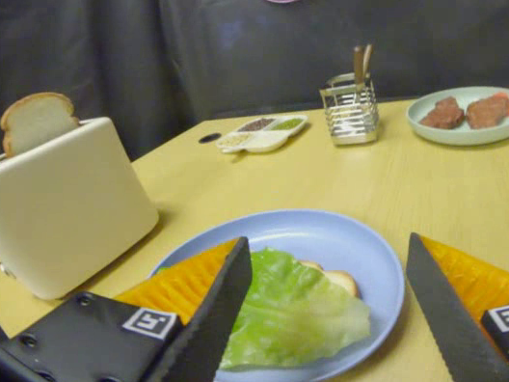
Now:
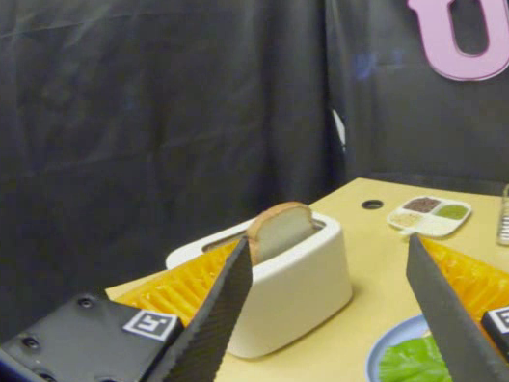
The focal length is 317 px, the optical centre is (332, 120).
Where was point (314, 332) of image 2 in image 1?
[122, 263]
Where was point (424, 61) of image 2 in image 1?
out of view
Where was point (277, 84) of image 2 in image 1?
[109, 40]
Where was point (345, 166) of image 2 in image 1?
[192, 113]
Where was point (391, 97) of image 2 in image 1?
[223, 35]
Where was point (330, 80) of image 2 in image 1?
[164, 29]
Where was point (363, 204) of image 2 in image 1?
[201, 140]
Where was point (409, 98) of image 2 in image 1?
[239, 32]
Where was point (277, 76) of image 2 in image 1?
[109, 32]
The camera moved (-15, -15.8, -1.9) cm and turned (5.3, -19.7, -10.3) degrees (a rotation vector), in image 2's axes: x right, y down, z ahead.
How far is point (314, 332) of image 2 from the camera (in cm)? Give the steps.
Match in image 1: (122, 263)
Lens distortion: too large to triangulate
Depth by eye ≈ 34.7 cm
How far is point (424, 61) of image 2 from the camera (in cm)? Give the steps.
Match in image 1: out of view, so can't triangulate
Depth by eye ≈ 91.8 cm
